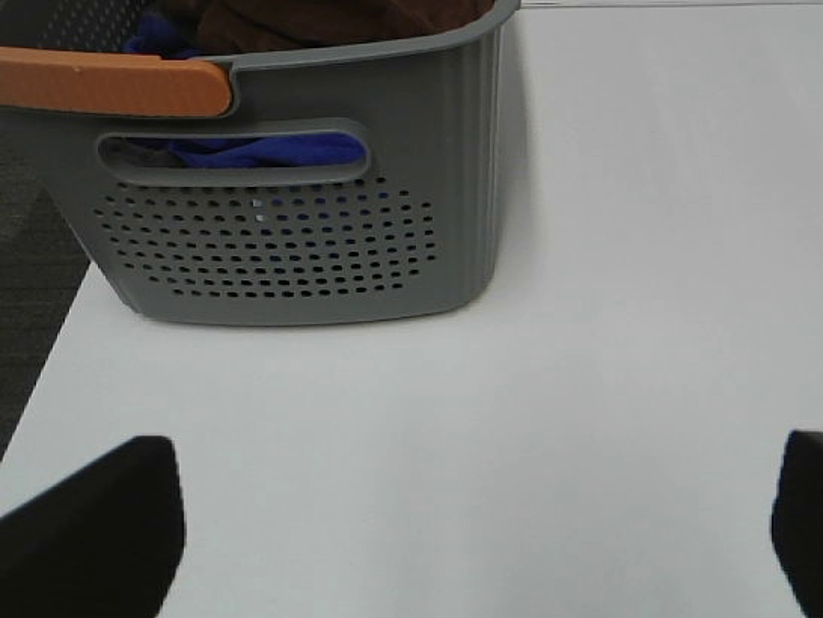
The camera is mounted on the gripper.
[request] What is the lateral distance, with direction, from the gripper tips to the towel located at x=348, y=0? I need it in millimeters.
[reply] Left by 76 millimeters.
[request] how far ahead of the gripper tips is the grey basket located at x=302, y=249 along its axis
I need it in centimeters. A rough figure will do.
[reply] Around 27 centimeters.
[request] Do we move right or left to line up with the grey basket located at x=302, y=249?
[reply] Left.
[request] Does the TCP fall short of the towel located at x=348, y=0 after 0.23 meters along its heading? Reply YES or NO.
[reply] YES.
